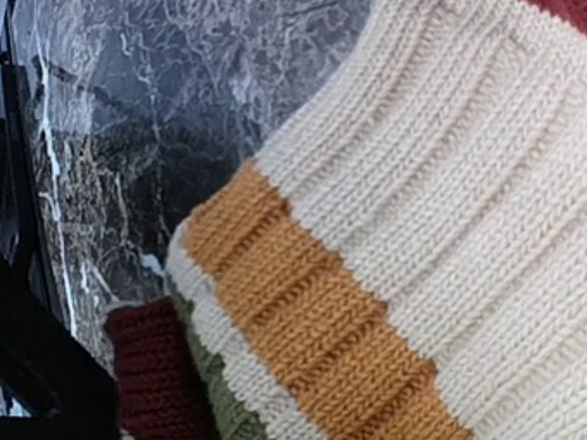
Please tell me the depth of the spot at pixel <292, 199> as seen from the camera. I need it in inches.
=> 3.3 inches.
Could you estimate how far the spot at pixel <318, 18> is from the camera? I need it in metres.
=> 0.105 metres.
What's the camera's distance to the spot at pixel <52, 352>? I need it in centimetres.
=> 10.5 centimetres.
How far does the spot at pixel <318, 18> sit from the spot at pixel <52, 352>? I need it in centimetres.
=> 8.1 centimetres.
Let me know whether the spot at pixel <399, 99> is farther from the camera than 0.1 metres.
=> No.
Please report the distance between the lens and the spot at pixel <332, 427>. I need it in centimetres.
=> 7.5 centimetres.
